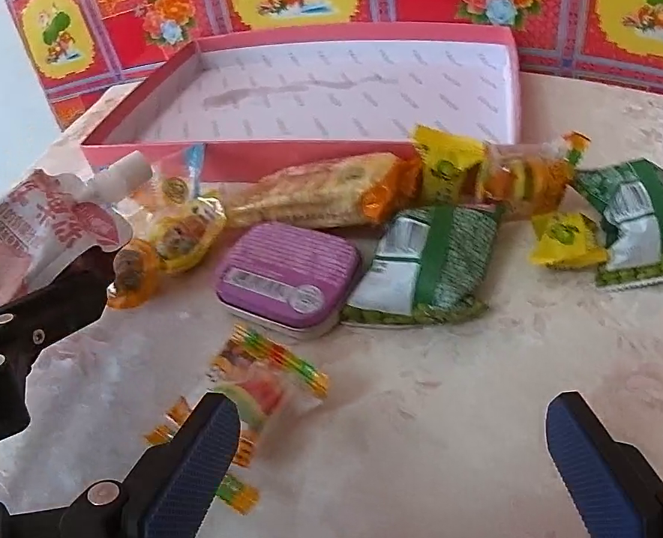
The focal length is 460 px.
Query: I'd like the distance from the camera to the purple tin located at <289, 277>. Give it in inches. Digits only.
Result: 7.3
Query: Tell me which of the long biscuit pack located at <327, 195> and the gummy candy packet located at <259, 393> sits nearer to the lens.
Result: gummy candy packet
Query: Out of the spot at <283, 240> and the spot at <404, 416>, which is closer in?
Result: spot at <404, 416>
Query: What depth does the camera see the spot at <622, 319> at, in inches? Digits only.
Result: 6.4
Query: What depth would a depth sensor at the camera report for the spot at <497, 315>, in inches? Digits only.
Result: 6.9
